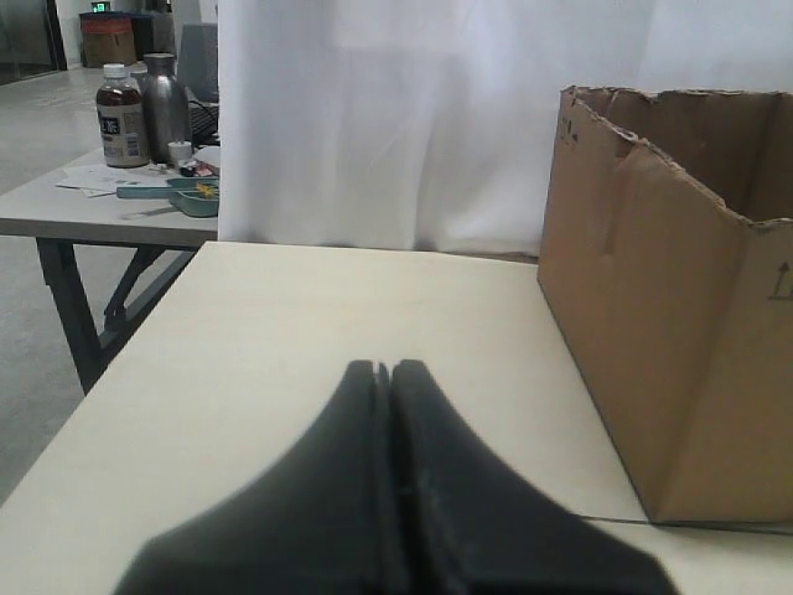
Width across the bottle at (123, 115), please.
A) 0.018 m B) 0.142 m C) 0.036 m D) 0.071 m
D
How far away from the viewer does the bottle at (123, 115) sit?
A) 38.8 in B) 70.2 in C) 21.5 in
A
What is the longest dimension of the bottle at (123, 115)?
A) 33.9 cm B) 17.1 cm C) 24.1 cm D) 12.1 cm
B
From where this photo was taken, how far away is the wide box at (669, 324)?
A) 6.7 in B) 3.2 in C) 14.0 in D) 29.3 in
C
